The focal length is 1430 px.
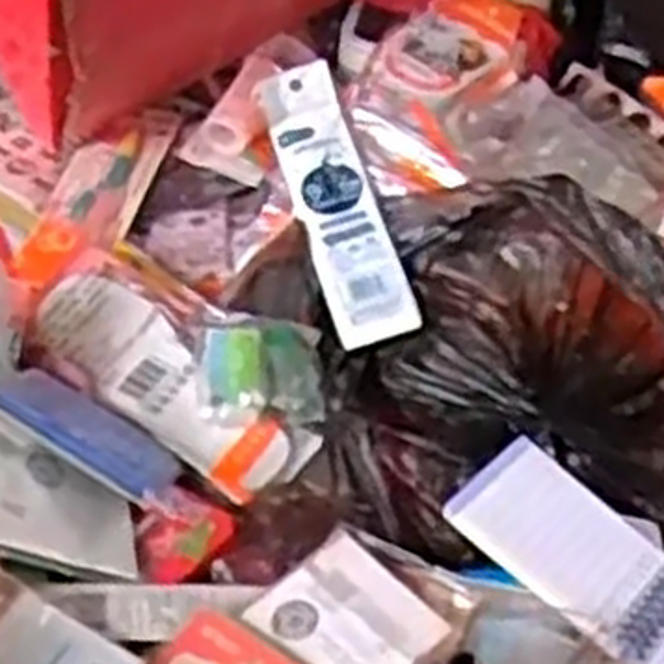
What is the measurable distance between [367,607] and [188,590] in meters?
0.09

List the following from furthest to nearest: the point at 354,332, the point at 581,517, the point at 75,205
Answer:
1. the point at 75,205
2. the point at 354,332
3. the point at 581,517

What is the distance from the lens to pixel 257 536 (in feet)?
2.42

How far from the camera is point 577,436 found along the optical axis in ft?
2.50

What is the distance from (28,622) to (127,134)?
0.46 meters

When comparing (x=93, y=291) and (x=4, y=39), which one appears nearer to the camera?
(x=93, y=291)

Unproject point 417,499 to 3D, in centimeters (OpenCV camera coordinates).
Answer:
(4.2, 8.3, 71.7)

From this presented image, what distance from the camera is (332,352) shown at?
2.609 feet

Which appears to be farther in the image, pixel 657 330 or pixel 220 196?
pixel 220 196

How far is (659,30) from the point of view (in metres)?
1.03

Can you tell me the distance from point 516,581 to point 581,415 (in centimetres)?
11.3

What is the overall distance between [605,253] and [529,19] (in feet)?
1.05

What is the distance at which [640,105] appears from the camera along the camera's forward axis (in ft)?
3.36

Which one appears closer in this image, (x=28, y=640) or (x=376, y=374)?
(x=28, y=640)

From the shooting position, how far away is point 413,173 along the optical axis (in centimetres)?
85.4

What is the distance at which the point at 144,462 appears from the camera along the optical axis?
75.2 cm

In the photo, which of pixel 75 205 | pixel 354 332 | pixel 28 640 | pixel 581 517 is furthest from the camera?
pixel 75 205

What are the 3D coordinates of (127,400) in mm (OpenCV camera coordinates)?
(-113, 38, 793)

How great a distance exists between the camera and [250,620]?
26.76 inches

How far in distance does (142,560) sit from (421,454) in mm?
149

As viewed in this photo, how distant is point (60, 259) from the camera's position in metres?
0.85

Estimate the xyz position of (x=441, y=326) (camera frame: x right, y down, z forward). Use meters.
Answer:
(0.062, -0.003, 0.808)

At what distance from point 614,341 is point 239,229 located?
26.9 cm
